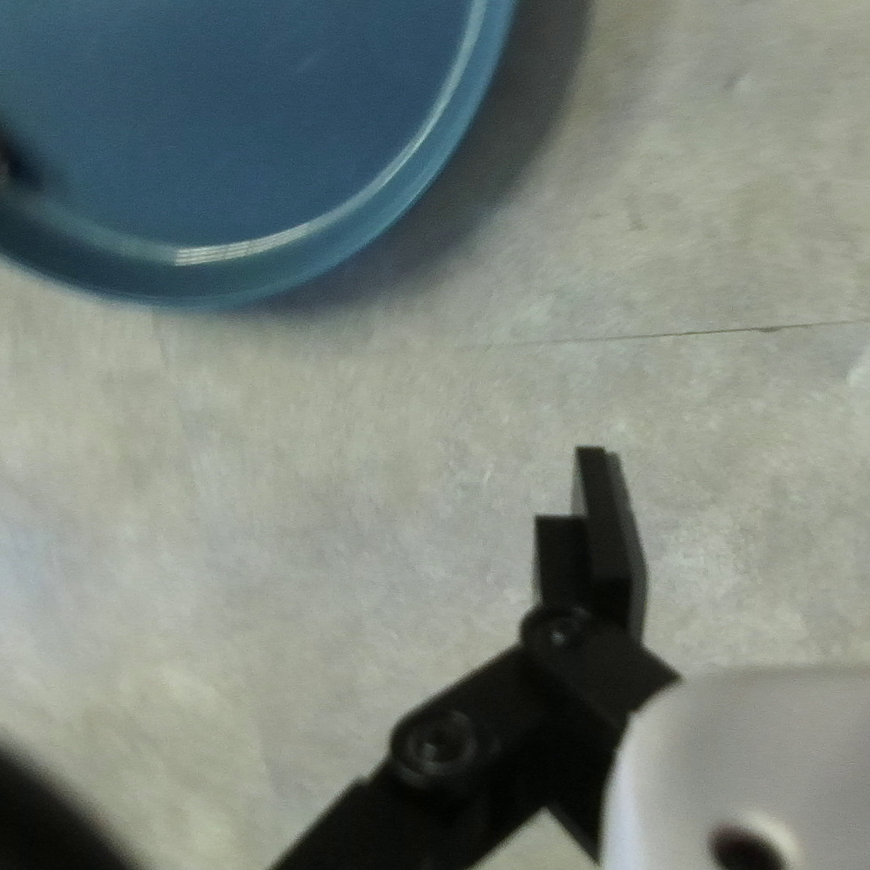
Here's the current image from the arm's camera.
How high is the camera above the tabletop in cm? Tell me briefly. The camera is at 28.7 centimetres.
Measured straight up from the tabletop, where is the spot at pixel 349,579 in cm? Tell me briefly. Its height is 0.0 centimetres.
